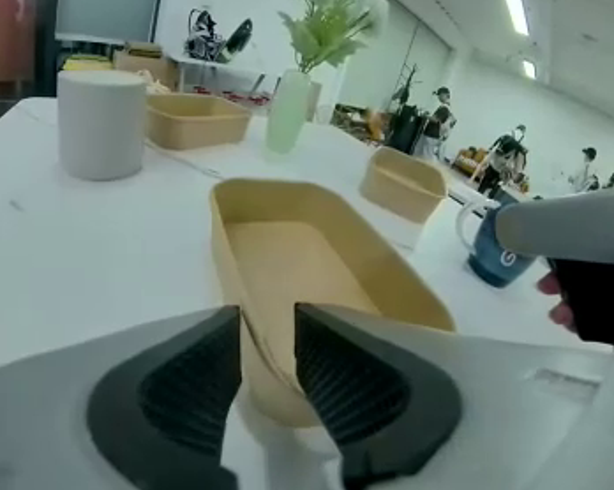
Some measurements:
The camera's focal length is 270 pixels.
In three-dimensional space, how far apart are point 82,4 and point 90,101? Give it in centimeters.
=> 261.8
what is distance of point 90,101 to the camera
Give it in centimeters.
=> 14.7
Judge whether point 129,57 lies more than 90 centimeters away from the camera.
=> Yes.
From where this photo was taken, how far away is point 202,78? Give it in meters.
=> 1.722
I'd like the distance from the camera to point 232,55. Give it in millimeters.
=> 1643
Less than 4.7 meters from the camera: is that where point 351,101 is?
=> Yes.
